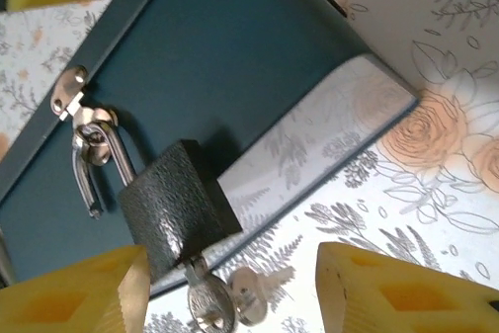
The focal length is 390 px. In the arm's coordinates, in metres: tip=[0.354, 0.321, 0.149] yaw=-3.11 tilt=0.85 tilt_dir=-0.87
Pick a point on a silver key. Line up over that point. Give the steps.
Silver key: at (210, 307)
Spot straight below the gripper: (378, 220)
Error right in the picture ≈ -0.010 m
Error up in the picture ≈ -0.014 m
Picture right, in the arm's axes = (cos(yaw), sin(yaw)) = (cos(-3.11), sin(-3.11)) = (-1.000, -0.032)
Picture up, in the arm's axes = (-sin(yaw), cos(yaw)) = (0.032, -1.000)
Move = error right × picture right + error up × picture up = -0.010 × (-1.000, -0.032) + (-0.014) × (0.032, -1.000) = (0.010, 0.014) m
Target = tip + move = (0.354, 0.321) + (0.010, 0.014) = (0.364, 0.335) m
Length of the move = √(0.010² + 0.014²) = 0.017 m
Lined up to begin with (within 0.02 m)? 0.017 < 0.02, so yes
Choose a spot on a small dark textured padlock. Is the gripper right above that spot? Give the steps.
Small dark textured padlock: at (176, 208)
Spot straight below the gripper: (378, 220)
Error right in the picture ≈ -0.017 m
Error up in the picture ≈ 0.012 m
Picture right, in the arm's axes = (cos(yaw), sin(yaw)) = (cos(-3.11), sin(-3.11)) = (-1.000, -0.032)
Picture up, in the arm's axes = (-sin(yaw), cos(yaw)) = (0.032, -1.000)
Move = error right × picture right + error up × picture up = -0.017 × (-1.000, -0.032) + 0.012 × (0.032, -1.000) = (0.017, -0.011) m
Target = tip + move = (0.354, 0.321) + (0.017, -0.011) = (0.371, 0.310) m
Length of the move = √(0.017² + (-0.011)²) = 0.02025 m
Lined up (within 0.02 m)? 0.02025 ≥ 0.02, so no
